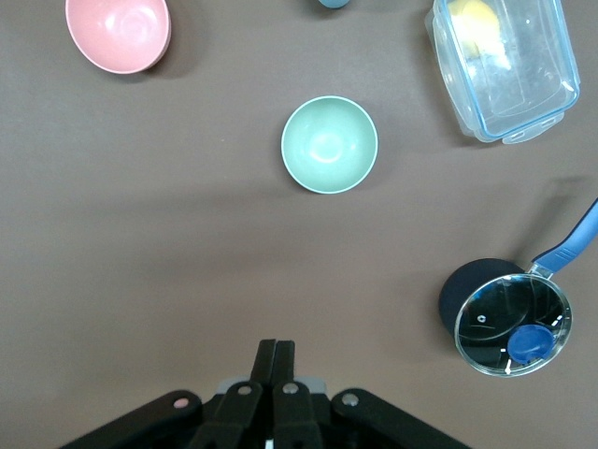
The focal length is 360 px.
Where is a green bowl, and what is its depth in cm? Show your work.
Pixel: (329, 136)
Edges: (329, 96), (329, 193)
Size in pixels = 193 - 96 = 97 px
Physical size ~ 13.5 cm
Depth = focal length * physical size / size in pixels = 360 * 13.5 / 97 = 50.1 cm
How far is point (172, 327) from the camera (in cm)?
64.2
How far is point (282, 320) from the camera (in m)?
0.634
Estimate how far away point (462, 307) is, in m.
0.531
